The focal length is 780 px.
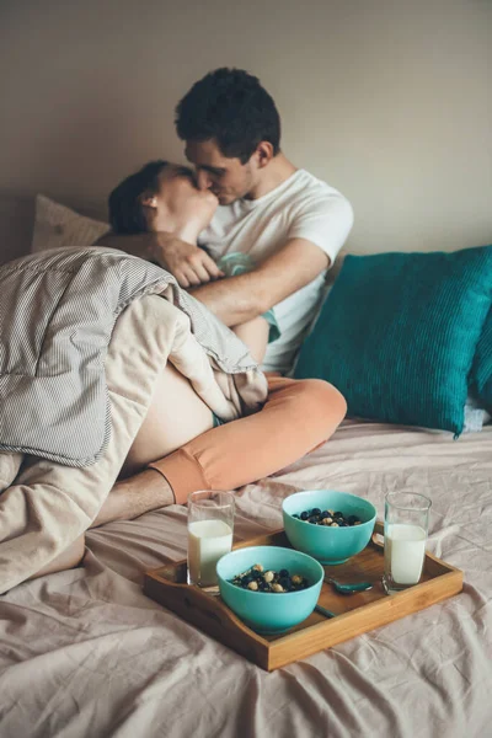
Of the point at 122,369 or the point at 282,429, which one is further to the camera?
the point at 282,429

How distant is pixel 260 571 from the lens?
104cm

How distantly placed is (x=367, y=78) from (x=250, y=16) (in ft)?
1.64

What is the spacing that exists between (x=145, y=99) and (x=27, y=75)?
22.4 inches

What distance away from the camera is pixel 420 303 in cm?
194

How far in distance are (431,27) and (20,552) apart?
6.29 feet

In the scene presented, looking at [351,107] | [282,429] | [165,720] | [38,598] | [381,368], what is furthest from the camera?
[351,107]

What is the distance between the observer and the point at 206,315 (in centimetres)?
163

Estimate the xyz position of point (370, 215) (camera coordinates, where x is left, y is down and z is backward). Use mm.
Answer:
(-396, -486, -2463)

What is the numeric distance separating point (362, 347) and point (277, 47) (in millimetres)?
1181

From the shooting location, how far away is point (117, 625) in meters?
1.04

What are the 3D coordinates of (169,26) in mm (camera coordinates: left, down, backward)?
(275, -1224, -2775)

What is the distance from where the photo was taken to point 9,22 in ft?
10.1

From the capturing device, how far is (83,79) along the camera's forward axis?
2.98 metres

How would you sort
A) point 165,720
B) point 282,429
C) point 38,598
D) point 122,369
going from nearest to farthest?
point 165,720 → point 38,598 → point 122,369 → point 282,429

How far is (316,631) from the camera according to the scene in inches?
38.1

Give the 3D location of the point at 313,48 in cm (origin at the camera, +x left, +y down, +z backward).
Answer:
(-22, -103, -250)

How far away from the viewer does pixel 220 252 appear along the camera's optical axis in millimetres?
2416

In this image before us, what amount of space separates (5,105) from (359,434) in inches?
85.6

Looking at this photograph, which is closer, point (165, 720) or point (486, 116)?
point (165, 720)

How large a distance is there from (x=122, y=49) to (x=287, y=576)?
7.96 feet

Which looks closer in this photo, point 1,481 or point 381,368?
point 1,481

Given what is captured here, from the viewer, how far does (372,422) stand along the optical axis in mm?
1977
